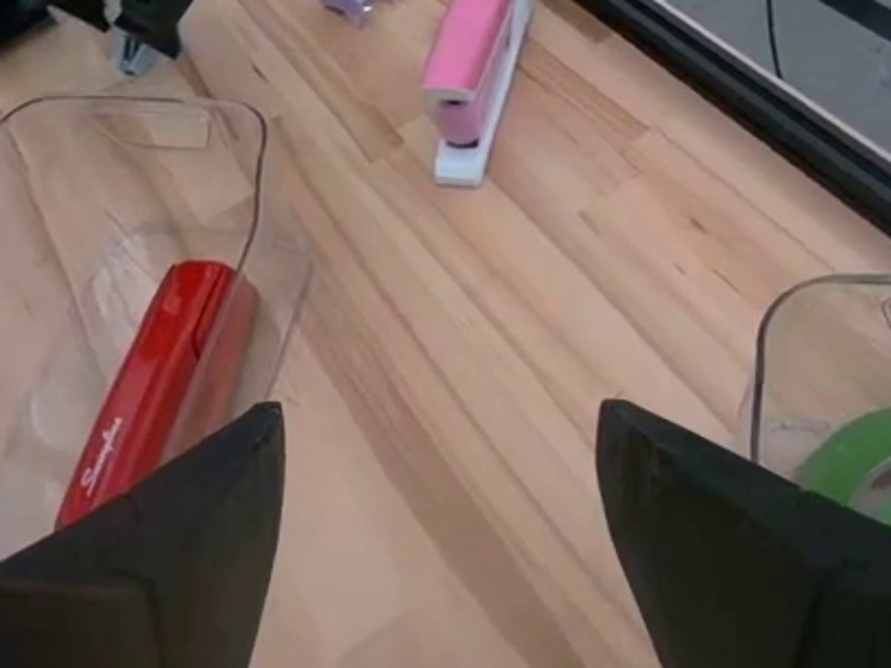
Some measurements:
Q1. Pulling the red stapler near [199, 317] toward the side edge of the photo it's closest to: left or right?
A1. left

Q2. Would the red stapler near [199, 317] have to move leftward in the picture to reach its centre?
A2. no

